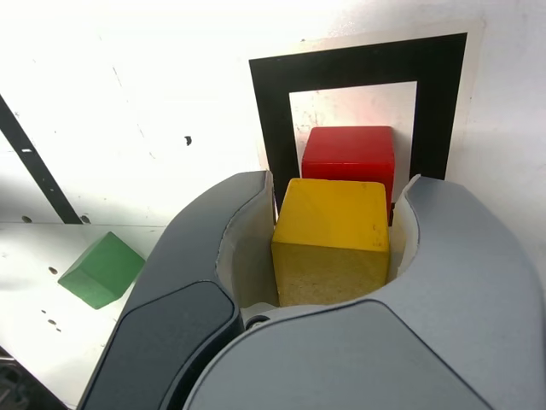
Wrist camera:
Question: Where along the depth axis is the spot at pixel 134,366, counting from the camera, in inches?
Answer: Close to 2.4 inches.

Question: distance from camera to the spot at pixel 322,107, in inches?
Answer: The depth is 6.8 inches.

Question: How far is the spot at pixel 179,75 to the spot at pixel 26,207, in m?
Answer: It's about 0.199 metres.

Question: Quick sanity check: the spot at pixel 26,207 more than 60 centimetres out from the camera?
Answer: no

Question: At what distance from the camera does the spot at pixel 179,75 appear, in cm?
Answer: Around 17.9 centimetres.

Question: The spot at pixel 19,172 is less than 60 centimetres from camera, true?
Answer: yes

